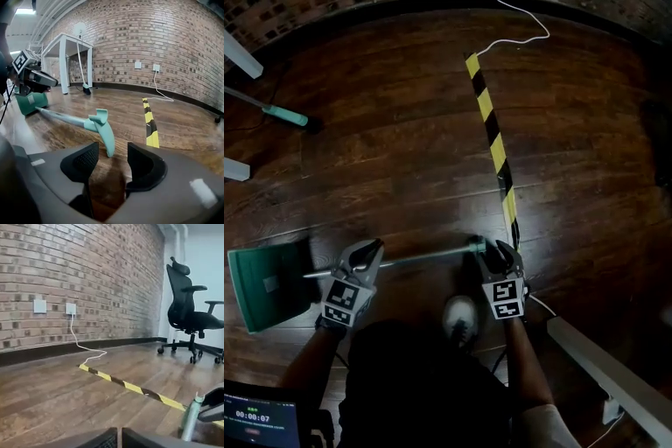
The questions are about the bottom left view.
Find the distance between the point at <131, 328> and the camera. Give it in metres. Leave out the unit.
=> 1.761
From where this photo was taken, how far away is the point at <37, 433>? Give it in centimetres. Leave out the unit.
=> 21.9
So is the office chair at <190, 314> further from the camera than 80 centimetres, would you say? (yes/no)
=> Yes
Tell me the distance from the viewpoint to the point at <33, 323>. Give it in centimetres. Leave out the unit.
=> 82.1
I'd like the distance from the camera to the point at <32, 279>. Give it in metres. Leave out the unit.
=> 0.790
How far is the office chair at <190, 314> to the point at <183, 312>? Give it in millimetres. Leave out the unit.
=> 91
